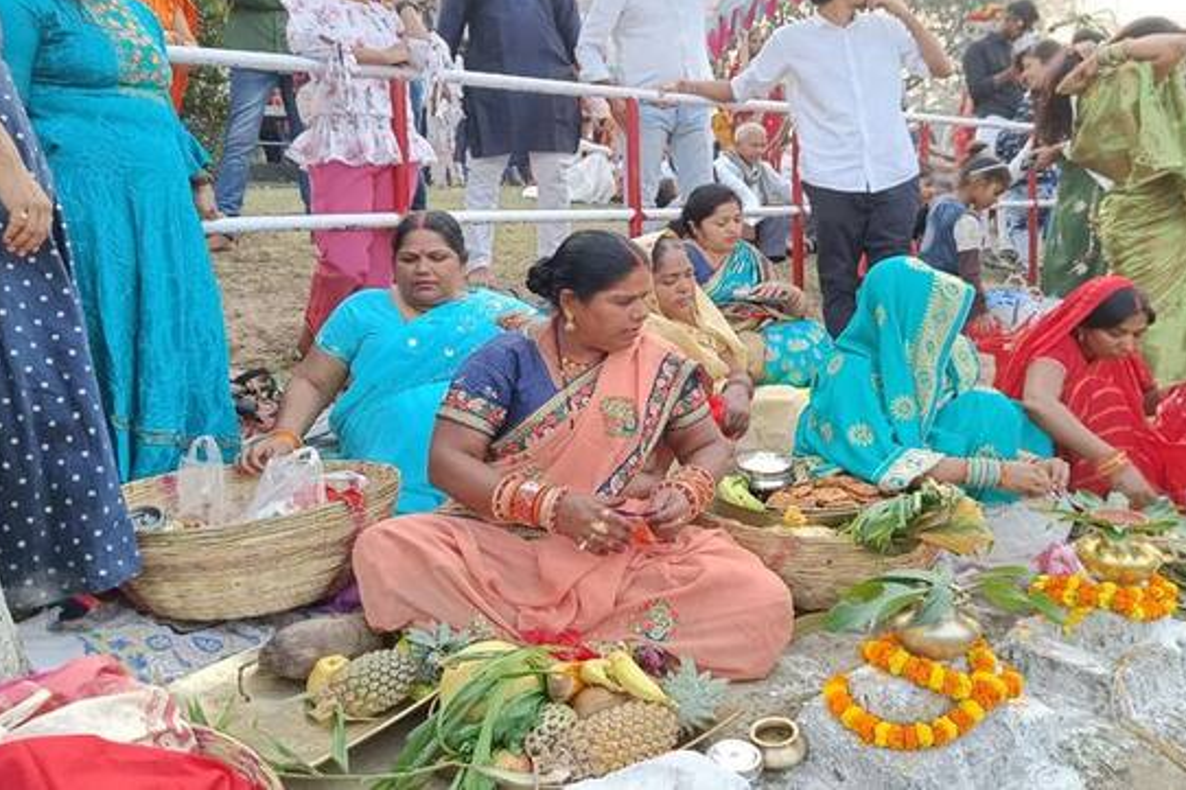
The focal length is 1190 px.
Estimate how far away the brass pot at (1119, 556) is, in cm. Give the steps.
Opposite edges: (1077, 557), (1164, 559)
True size ≈ 22.5 cm
Size in the image = √((1164 − 1077)² + (559 − 557)²) = 87 px
Distance = focal length × true size ÷ size in the image = 1190 × 22.5 ÷ 87 = 307.8 cm
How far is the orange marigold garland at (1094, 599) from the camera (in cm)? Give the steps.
Opposite edges: (1031, 594), (1180, 594)
True size ≈ 37.6 cm
Size in the image = 1180 − 1031 = 149 px
Distance = focal length × true size ÷ size in the image = 1190 × 37.6 ÷ 149 = 300.3 cm
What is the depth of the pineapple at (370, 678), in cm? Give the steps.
Opposite edges: (305, 695), (420, 676)
True size ≈ 24.8 cm
Size in the image = √((420 − 305)² + (695 − 676)²) = 117 px
Distance = focal length × true size ÷ size in the image = 1190 × 24.8 ÷ 117 = 252.2 cm
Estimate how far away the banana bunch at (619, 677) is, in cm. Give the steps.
Opposite edges: (579, 669), (668, 697)
True size ≈ 19.5 cm
Size in the image = √((668 − 579)² + (697 − 669)²) = 93 px
Distance = focal length × true size ÷ size in the image = 1190 × 19.5 ÷ 93 = 249.5 cm
